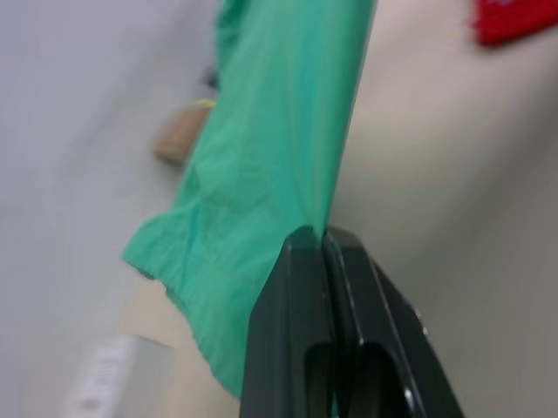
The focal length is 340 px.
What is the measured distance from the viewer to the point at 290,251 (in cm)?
7.4

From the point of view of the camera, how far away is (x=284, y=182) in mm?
123

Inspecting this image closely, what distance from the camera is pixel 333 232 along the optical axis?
0.274 feet

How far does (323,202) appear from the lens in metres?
0.091

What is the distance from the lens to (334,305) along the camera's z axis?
0.067m

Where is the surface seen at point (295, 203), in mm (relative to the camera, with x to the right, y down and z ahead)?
(5, -2, 112)

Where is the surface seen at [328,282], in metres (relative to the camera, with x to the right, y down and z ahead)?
(0.010, 0.015, 0.071)

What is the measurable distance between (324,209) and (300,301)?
3.4 centimetres

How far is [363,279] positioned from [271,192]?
2.58 inches

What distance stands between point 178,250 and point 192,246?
0.013 meters

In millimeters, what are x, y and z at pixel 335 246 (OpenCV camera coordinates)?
(12, 8, 77)

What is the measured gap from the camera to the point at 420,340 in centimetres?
6.1

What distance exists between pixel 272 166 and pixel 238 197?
0.073ft

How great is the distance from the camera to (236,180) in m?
0.150

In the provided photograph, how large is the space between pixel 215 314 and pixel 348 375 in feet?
0.222

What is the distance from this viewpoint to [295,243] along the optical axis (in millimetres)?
78

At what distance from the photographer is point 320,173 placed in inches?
3.68
